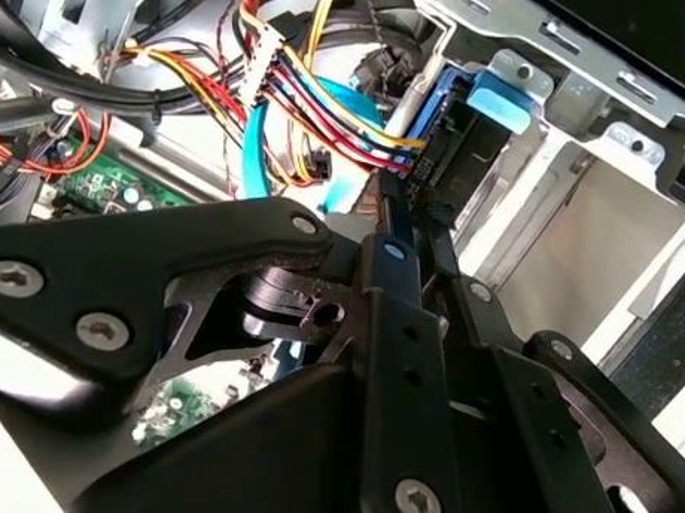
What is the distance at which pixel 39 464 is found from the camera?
0.214ft

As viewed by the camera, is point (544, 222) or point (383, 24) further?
point (544, 222)

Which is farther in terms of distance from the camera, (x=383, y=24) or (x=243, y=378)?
(x=243, y=378)

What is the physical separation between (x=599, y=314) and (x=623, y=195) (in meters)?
0.070

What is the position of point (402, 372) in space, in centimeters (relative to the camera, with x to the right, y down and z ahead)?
(0.9, 1.6, 8.3)

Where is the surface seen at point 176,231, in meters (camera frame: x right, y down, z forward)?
(-0.026, -0.004, 0.093)

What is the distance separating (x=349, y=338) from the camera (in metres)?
0.096

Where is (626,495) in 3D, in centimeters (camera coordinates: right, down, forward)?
(4.9, 4.2, 9.9)

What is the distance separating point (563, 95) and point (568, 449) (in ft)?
0.340

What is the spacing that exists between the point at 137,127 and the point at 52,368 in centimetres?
28.2

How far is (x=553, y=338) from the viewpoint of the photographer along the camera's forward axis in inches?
4.72

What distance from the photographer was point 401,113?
0.167 metres

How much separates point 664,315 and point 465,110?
0.076 meters

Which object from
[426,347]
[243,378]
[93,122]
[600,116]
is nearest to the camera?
[426,347]

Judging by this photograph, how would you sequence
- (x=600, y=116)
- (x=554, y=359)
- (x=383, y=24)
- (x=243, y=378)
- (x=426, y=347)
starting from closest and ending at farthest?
(x=426, y=347), (x=554, y=359), (x=600, y=116), (x=383, y=24), (x=243, y=378)

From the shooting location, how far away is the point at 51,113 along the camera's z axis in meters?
0.293

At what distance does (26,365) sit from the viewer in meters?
0.067

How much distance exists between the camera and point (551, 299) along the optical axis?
24.9 centimetres

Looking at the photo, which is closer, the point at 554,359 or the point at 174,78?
the point at 554,359

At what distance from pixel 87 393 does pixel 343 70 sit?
253 mm

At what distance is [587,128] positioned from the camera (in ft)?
0.509

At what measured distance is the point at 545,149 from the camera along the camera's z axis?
15.7cm

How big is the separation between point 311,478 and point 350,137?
114 millimetres
